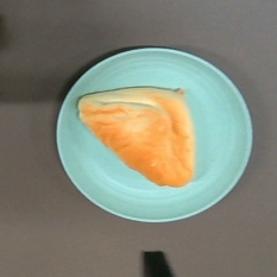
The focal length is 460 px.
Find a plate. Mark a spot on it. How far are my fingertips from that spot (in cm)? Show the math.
Where the fingertips would meet: pixel (47, 258), depth ≈ 15.5 cm
Plate: pixel (220, 113), depth ≈ 47.2 cm
Ahead = object depth − fingertip depth = 47.2 − 15.5 = 31.7 cm
Right of the fingertips ≈ 15.8 cm
Down from the fingertips ≈ -4.0 cm
Total distance = √(ahead² + right² + down²) = √(31.7² + 15.8² + (-4.0)²) = 35.6 cm
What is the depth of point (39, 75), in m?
0.49
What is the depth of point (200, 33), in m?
0.45
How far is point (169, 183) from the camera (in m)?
0.48
